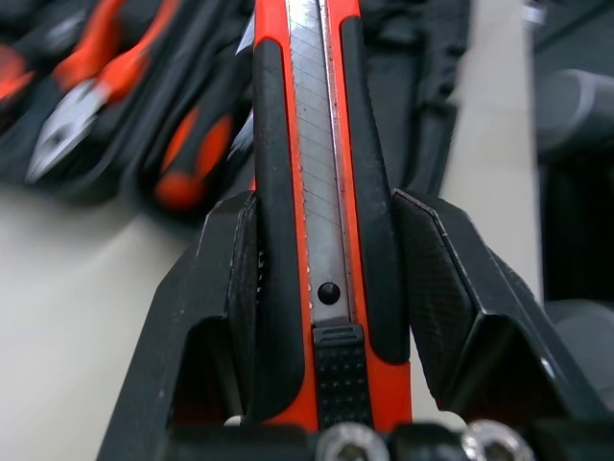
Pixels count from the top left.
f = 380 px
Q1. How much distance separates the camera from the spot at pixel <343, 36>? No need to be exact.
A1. approximately 10 centimetres

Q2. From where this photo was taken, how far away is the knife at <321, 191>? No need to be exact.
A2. approximately 9 centimetres

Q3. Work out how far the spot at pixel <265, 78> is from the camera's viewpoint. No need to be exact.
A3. approximately 10 centimetres

